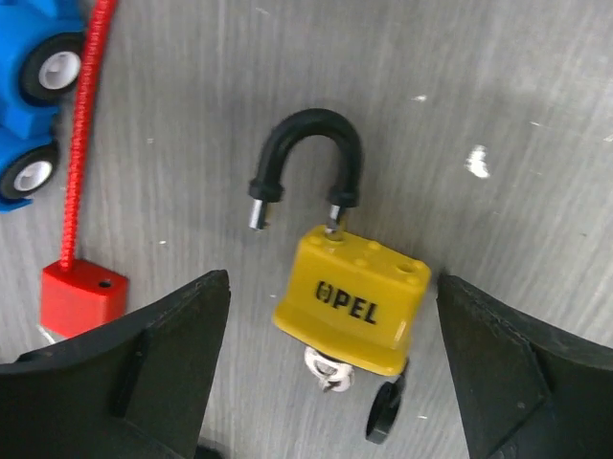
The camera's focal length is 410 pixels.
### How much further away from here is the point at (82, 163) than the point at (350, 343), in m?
0.038 meters.

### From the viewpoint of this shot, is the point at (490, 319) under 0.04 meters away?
No.

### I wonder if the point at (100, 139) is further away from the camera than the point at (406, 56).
Yes.

